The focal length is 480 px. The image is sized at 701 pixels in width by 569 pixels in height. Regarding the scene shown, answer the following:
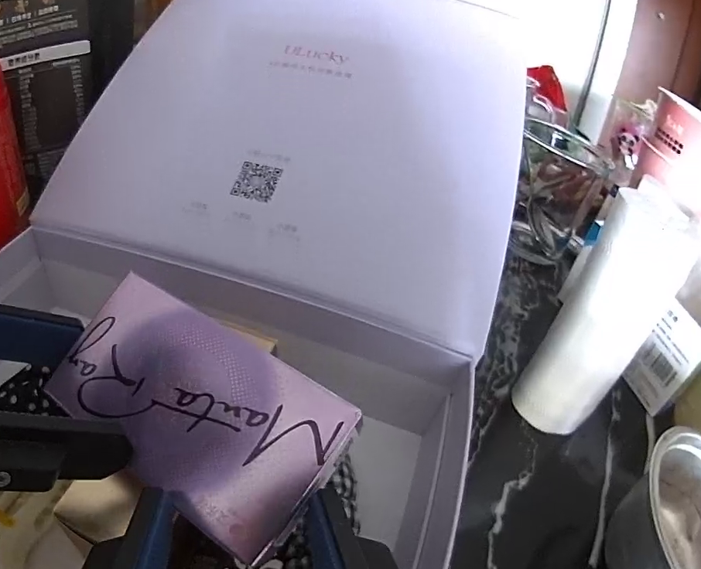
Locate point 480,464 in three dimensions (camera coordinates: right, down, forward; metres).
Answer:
(0.066, 0.082, 0.213)

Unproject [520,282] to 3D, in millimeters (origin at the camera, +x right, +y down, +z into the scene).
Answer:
(130, -6, 348)

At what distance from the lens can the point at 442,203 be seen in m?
0.202

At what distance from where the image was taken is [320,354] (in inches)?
7.81

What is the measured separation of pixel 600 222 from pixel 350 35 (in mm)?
199

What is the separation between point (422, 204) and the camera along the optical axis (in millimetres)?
201

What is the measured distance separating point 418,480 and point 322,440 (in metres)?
0.085

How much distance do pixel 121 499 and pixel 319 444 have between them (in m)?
0.062

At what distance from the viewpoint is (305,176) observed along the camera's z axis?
0.206m

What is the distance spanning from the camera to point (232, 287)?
0.633 ft

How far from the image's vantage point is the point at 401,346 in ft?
0.608

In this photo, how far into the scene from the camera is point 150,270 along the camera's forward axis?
0.199 m

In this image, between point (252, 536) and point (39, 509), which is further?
point (39, 509)

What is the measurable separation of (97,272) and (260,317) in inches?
3.46

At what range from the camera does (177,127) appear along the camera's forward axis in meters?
0.218

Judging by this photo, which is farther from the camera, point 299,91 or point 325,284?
point 299,91

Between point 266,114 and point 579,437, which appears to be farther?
point 579,437

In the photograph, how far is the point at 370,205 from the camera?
0.200 metres

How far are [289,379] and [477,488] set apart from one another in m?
0.127

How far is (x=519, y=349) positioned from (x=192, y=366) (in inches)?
8.69

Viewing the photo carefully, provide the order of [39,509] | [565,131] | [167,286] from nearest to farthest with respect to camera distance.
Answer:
[39,509], [167,286], [565,131]

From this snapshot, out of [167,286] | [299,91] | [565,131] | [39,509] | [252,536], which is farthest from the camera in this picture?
[565,131]

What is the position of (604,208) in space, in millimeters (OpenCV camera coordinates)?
(223, -74, 371)
